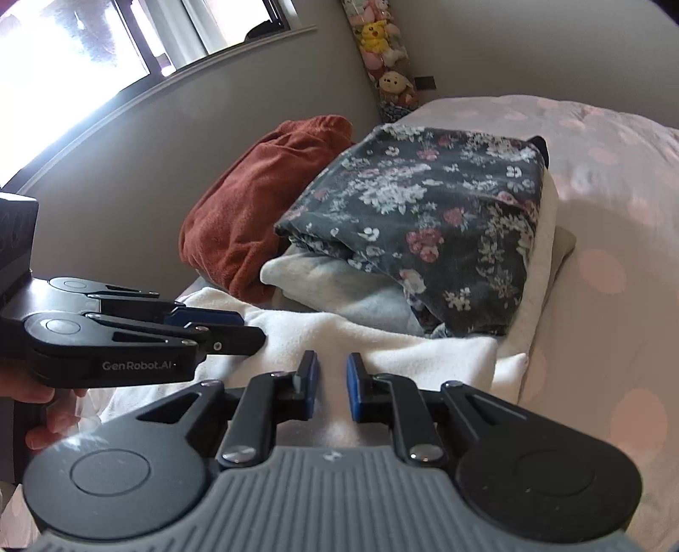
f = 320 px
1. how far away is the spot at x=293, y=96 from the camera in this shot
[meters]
around 1.355 m
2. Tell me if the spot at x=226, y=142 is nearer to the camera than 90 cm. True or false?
false
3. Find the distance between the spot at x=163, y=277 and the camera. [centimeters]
around 120.5 cm
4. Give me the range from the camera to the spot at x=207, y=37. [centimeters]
around 138.0 cm
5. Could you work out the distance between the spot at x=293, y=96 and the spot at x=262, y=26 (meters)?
around 0.465 m
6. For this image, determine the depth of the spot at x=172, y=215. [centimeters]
around 115.7 cm
